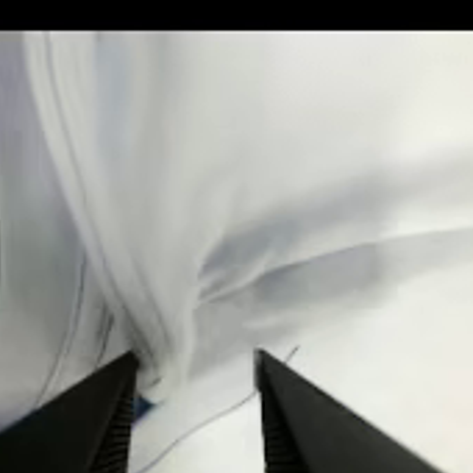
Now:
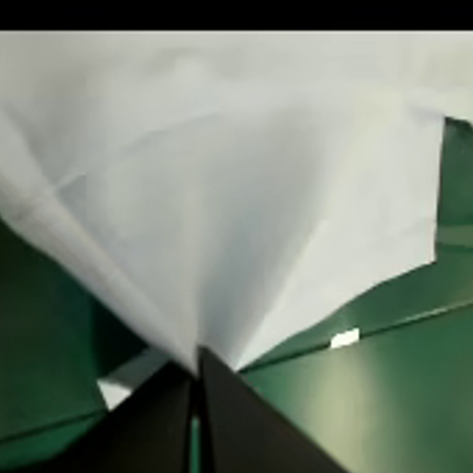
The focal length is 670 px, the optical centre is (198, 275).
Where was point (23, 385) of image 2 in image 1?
out of view
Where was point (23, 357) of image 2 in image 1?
out of view
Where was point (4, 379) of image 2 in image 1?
out of view
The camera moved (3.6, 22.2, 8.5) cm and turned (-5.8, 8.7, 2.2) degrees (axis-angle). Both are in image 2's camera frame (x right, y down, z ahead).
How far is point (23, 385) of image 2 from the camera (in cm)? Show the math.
In image 1: out of view, so can't triangulate
Estimated depth ≈ 27.8 cm
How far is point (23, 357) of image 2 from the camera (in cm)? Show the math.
In image 1: out of view, so can't triangulate
Estimated depth ≈ 27.4 cm
